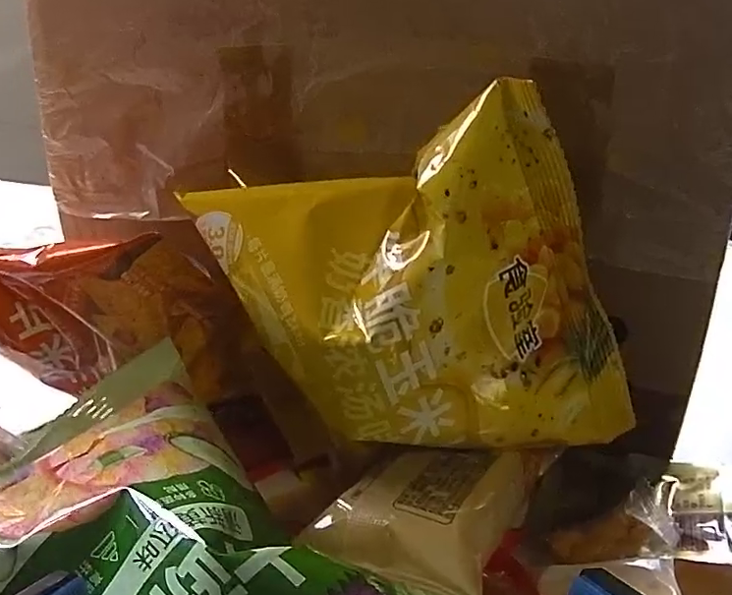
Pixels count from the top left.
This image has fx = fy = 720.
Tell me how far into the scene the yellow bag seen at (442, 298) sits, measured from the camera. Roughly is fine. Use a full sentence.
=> The camera sees the yellow bag seen at (442, 298) at a depth of 20 centimetres.
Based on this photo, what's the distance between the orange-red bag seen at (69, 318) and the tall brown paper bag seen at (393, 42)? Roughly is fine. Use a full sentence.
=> The direct distance between the orange-red bag seen at (69, 318) and the tall brown paper bag seen at (393, 42) works out to 14 centimetres.
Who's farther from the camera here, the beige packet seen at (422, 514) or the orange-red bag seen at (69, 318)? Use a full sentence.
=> Comparing how far the beige packet seen at (422, 514) and the orange-red bag seen at (69, 318) are from the camera, the farther is the orange-red bag.
